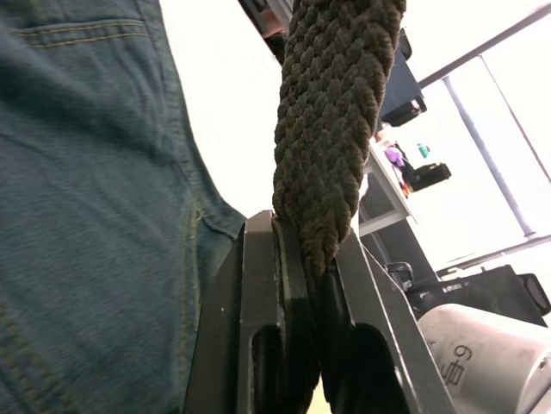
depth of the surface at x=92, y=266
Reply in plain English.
The surface at x=92, y=266 has a depth from the camera of 16.2 cm.
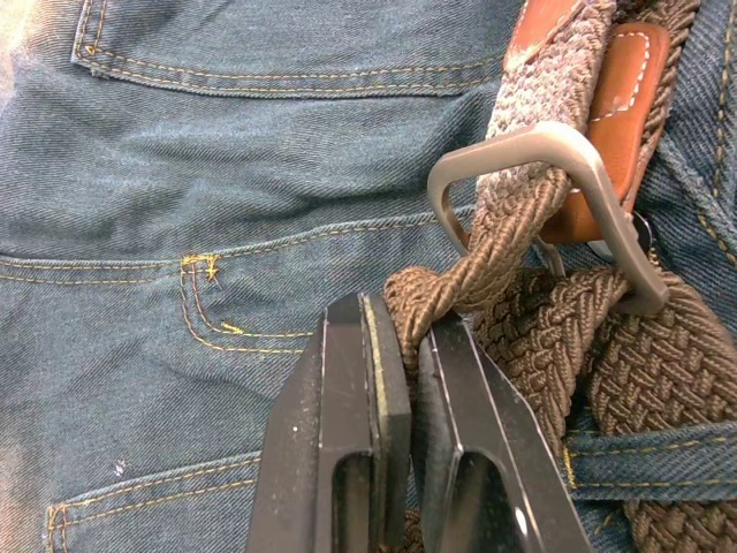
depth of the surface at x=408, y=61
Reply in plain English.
The surface at x=408, y=61 has a depth from the camera of 16.3 cm.
